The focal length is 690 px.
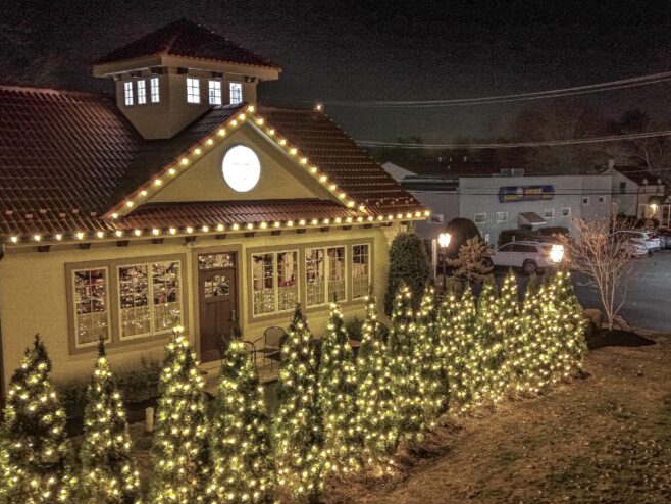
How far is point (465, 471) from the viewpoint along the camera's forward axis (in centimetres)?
1027

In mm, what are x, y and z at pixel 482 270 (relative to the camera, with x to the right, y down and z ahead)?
(6771, 867, 31408)

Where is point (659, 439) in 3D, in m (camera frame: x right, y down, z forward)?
(5.42, 3.13, 11.19)

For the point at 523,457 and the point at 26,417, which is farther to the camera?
the point at 523,457

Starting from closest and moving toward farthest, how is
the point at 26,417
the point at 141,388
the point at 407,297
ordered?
1. the point at 26,417
2. the point at 407,297
3. the point at 141,388

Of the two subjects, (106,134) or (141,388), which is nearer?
(141,388)

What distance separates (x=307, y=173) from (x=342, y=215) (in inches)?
57.0

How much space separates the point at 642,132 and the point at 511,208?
39297 mm

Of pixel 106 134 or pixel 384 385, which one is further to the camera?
pixel 106 134

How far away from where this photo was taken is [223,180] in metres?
16.8

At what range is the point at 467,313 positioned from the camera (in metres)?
13.2

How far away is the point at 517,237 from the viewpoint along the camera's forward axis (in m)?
41.2

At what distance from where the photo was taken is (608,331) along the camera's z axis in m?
19.6

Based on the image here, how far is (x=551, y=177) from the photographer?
160 ft

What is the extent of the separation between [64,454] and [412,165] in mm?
52285

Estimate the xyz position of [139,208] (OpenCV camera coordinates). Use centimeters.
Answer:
(-423, -93, 1531)

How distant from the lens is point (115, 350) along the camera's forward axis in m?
14.8

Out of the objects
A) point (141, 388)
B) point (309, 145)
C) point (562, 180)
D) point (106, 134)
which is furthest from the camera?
point (562, 180)

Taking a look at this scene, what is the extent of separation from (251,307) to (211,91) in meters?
6.00

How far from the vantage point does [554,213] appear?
49.1 metres

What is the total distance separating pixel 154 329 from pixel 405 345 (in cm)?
653

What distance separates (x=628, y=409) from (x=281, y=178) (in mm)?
9990

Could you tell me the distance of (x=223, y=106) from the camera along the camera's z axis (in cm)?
1823
